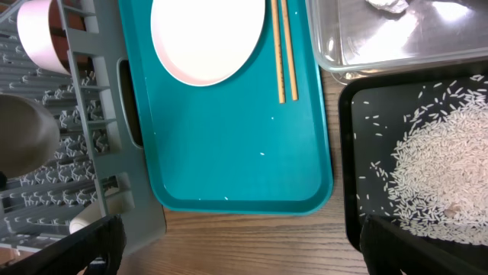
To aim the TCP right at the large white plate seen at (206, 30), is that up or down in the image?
up

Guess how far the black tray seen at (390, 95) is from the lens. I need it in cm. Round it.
~26 centimeters

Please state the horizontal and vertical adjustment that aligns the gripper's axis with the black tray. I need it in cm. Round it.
right 16 centimeters; up 0 centimeters

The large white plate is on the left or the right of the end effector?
left

